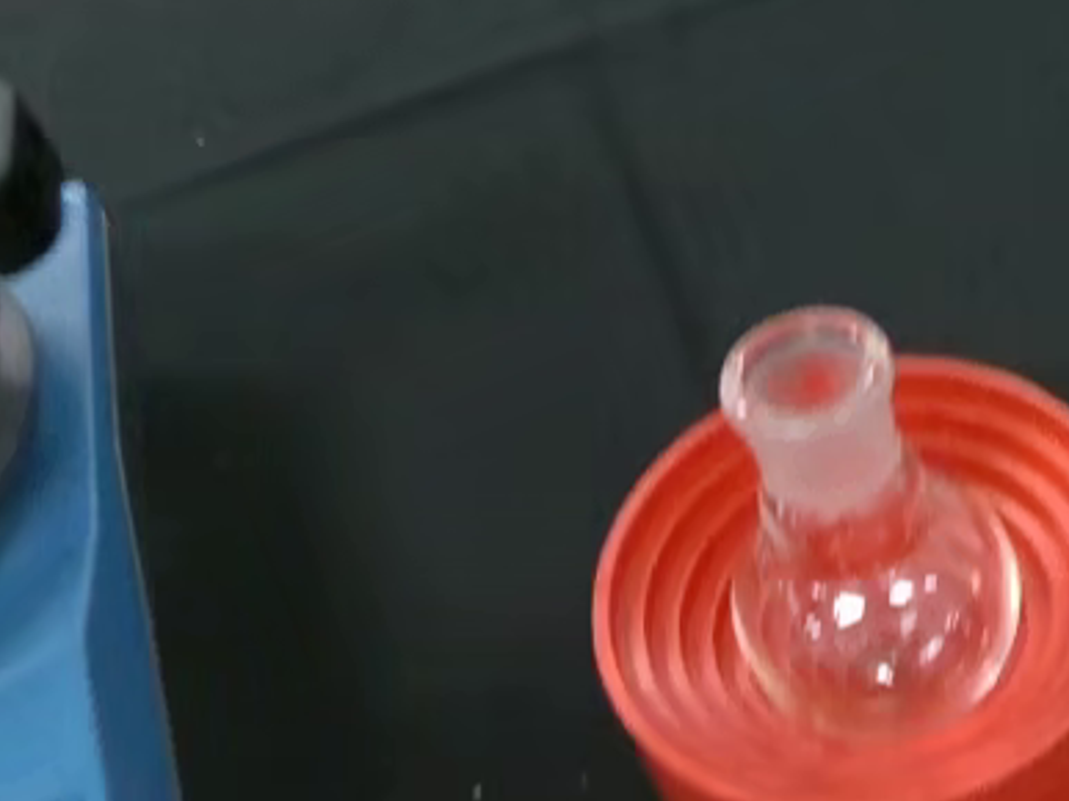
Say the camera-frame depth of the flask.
About 27.4 centimetres

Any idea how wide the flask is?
About 4.1 centimetres

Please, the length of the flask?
About 7.1 centimetres

